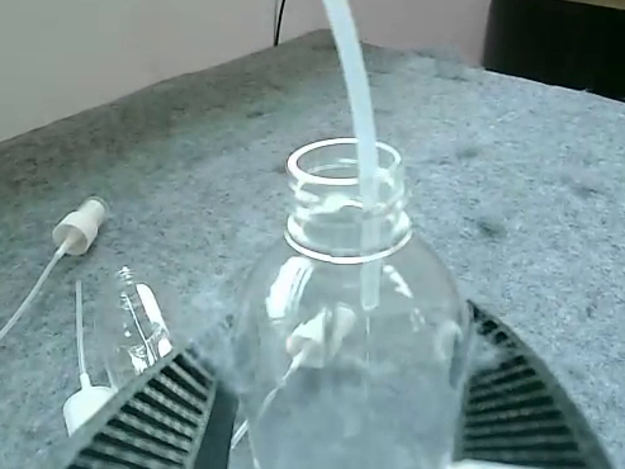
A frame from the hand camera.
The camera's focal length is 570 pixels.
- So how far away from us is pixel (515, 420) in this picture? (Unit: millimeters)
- 96 mm
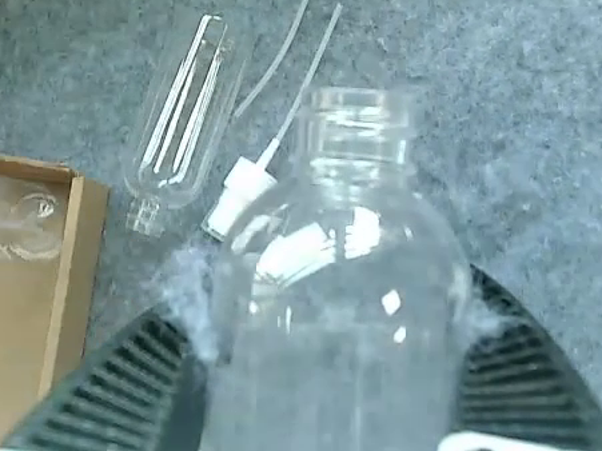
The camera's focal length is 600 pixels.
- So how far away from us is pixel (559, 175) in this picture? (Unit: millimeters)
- 307 mm
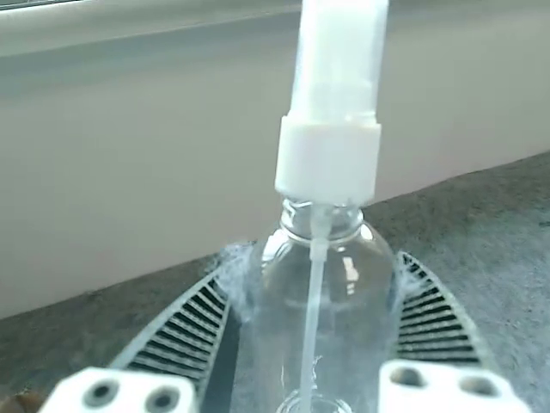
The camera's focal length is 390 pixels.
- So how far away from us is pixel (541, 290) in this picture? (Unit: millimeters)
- 351 mm
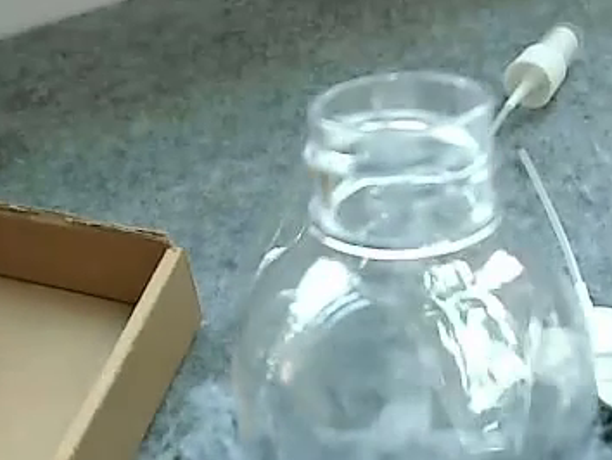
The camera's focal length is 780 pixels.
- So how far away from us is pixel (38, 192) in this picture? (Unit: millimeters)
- 354 mm
